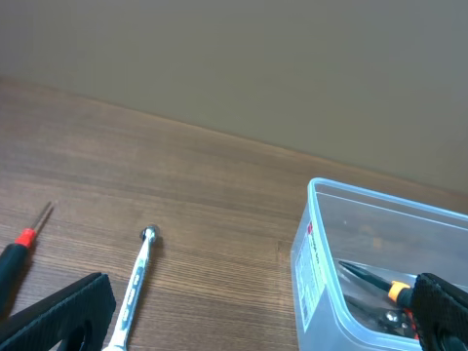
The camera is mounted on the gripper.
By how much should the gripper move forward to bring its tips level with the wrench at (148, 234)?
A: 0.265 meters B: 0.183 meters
B

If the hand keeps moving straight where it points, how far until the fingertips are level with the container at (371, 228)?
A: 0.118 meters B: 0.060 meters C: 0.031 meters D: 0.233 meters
D

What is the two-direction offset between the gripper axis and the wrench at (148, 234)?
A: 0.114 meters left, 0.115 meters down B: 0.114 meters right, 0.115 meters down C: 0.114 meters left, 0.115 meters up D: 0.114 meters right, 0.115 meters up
A

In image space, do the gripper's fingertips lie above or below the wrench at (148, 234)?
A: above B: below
B

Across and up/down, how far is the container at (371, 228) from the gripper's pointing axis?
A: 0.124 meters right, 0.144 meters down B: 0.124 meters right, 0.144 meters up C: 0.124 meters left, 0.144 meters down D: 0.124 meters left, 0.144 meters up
A

